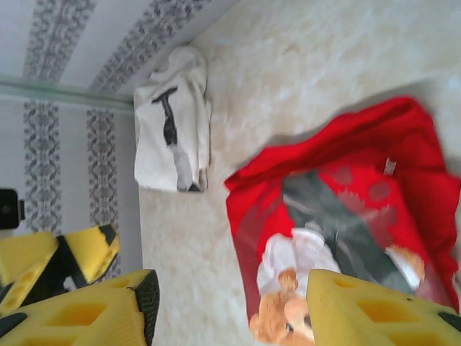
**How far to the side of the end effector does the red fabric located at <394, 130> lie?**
14.2 cm right, approximately.

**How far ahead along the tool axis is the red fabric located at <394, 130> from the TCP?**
The red fabric located at <394, 130> is 16.8 cm ahead.

